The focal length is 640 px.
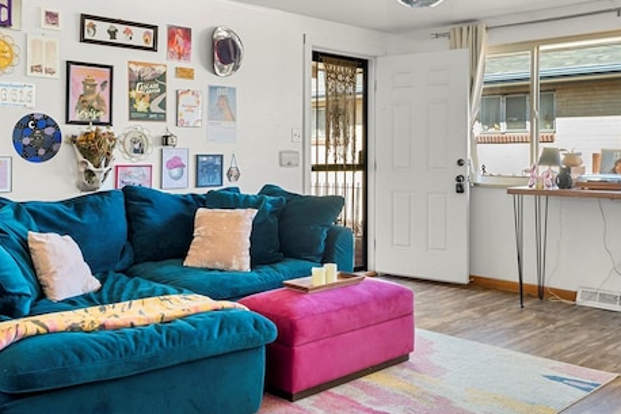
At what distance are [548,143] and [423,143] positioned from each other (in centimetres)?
106

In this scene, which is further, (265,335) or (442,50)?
(442,50)

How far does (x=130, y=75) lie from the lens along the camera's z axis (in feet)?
14.2

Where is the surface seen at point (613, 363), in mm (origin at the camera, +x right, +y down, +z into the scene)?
(1710, 878, 3722)

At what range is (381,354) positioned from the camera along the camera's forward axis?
11.4ft

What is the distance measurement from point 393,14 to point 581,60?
5.21ft

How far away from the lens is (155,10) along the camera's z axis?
4.44 m

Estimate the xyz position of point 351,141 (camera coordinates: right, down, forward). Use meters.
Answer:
(0.40, -0.63, 6.14)

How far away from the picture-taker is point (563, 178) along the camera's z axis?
16.4 ft

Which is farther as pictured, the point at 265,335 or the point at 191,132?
the point at 191,132

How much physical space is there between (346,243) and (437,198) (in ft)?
6.06

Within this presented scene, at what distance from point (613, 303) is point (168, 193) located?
3465 mm

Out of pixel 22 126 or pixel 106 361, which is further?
pixel 22 126

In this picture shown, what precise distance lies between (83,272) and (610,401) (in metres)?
2.65

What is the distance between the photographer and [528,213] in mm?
5517

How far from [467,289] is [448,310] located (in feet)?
2.67

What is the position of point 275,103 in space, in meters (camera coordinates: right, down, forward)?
(-0.29, -0.86, 5.28)

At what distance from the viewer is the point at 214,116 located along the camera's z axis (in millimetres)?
4825

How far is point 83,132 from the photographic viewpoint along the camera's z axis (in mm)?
4078

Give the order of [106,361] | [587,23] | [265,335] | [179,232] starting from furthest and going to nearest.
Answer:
[587,23]
[179,232]
[265,335]
[106,361]

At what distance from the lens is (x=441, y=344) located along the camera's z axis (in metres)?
4.01

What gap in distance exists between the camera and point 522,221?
218 inches

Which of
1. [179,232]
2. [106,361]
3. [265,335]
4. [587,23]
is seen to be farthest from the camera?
[587,23]
